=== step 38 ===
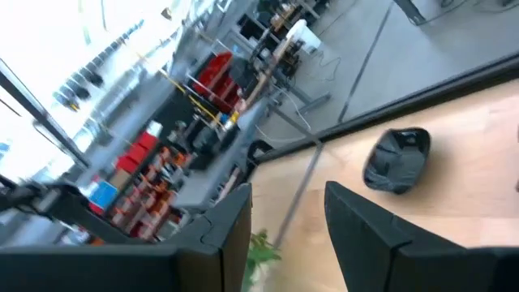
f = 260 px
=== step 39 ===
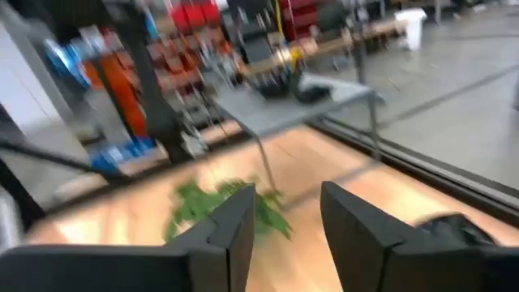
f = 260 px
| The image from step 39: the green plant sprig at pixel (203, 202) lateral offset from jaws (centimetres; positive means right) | -8 |
